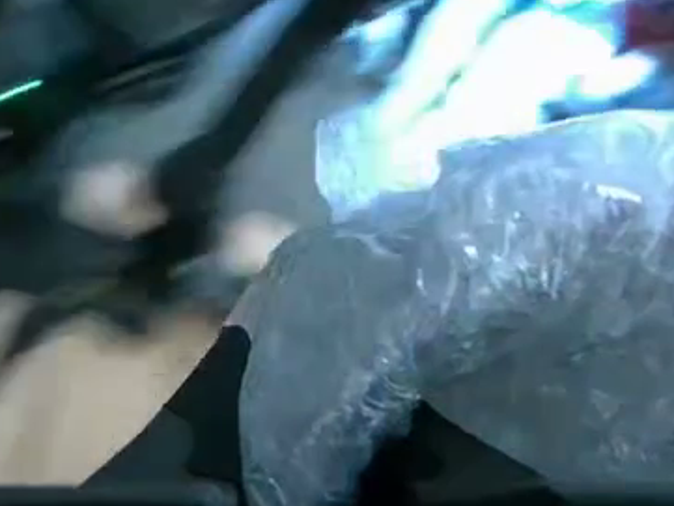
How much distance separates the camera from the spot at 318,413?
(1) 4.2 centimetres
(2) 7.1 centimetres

(2) 7.1 centimetres

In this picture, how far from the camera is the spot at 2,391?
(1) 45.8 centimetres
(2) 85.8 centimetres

(1) 45.8 centimetres

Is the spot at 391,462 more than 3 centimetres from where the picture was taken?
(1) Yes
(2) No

(1) Yes

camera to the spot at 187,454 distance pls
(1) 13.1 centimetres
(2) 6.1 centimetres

(2) 6.1 centimetres

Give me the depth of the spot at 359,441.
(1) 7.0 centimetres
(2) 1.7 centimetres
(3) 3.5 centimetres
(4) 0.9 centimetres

(1) 7.0 centimetres

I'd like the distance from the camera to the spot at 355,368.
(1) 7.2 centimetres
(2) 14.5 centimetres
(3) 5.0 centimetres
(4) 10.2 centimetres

(1) 7.2 centimetres

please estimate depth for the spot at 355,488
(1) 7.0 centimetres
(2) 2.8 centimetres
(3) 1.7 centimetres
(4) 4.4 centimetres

(1) 7.0 centimetres

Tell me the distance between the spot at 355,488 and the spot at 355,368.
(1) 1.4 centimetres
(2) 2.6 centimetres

(1) 1.4 centimetres

